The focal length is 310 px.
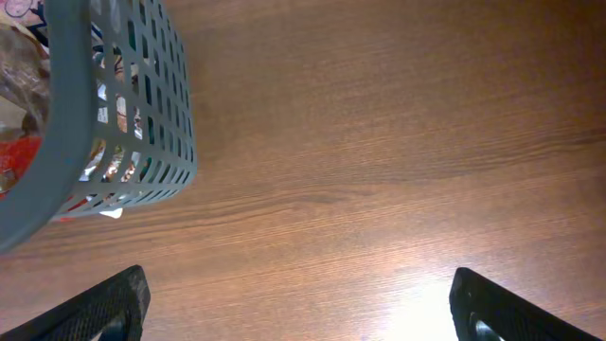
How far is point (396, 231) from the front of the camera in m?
0.39

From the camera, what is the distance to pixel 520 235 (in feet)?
1.27

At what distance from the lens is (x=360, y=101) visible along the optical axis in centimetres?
41.6

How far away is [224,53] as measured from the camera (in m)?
0.43

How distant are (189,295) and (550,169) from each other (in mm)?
495

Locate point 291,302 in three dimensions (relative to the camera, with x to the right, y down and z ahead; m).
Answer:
(-0.012, 0.168, 0.387)

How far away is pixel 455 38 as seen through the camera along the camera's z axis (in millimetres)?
423

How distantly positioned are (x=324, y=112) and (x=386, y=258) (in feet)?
0.68

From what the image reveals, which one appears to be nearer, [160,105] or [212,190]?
[160,105]

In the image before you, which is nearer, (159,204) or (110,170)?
(110,170)

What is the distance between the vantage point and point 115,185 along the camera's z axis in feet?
0.66

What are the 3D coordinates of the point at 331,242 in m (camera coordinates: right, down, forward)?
(0.040, 0.093, 0.394)

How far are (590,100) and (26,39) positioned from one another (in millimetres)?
639

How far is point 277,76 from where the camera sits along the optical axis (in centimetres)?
42.4

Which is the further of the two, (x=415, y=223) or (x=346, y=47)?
(x=346, y=47)

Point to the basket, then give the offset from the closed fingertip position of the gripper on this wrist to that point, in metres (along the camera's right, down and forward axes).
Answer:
(151, 113), offset (-0.119, -0.080, 0.151)

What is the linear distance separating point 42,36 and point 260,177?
0.26 metres

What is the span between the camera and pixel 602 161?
0.40 meters
